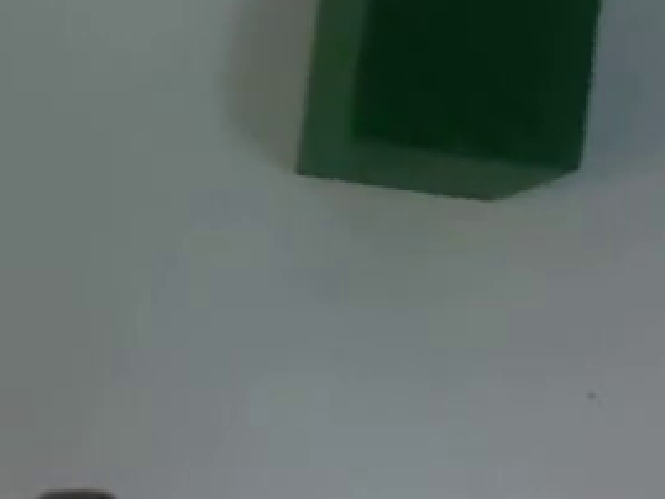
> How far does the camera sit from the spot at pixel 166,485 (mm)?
339 millimetres
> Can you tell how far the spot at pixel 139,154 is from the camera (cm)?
34.7 centimetres
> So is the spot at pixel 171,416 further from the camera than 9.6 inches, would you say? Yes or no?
Yes
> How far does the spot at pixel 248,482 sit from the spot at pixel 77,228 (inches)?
2.7 inches
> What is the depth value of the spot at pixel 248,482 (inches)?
13.5 inches
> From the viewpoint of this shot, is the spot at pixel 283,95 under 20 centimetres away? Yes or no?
No
